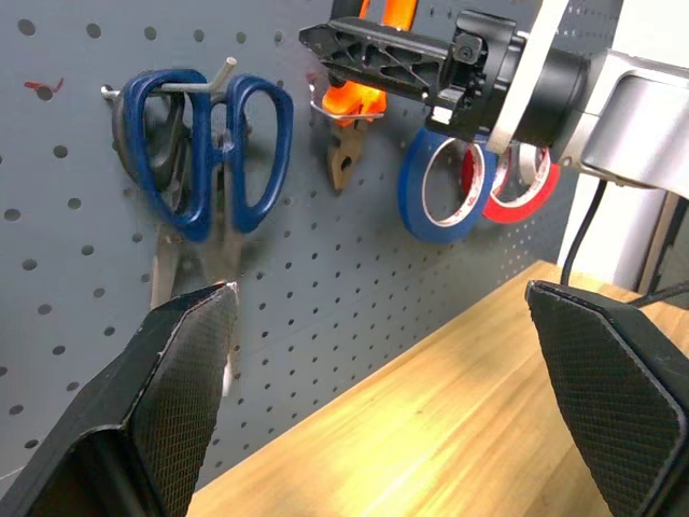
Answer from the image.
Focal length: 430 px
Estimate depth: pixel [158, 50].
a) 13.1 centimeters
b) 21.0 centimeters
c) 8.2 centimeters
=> b) 21.0 centimeters
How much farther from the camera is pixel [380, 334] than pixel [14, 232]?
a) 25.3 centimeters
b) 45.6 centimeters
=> a) 25.3 centimeters
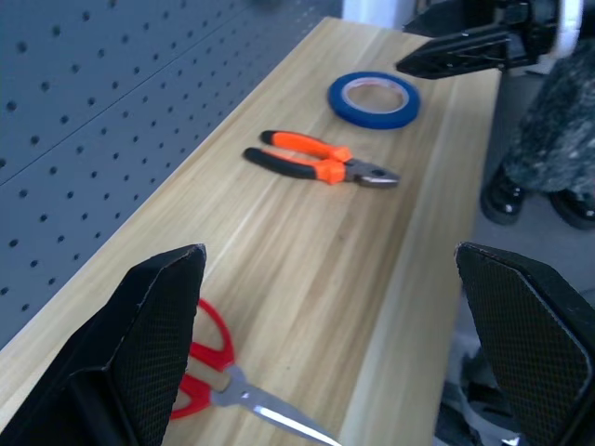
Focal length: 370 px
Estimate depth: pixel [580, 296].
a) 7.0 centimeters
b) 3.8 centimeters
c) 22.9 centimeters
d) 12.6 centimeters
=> a) 7.0 centimeters
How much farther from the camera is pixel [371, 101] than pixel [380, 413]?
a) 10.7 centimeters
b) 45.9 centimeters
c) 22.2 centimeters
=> c) 22.2 centimeters
